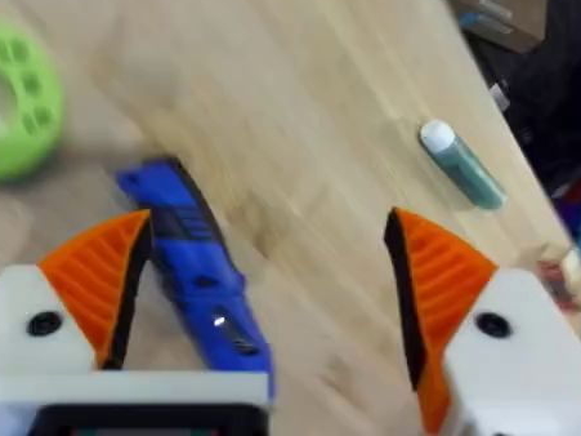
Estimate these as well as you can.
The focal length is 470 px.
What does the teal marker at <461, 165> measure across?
3.4 centimeters
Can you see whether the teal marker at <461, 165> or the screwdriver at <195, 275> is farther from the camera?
the teal marker
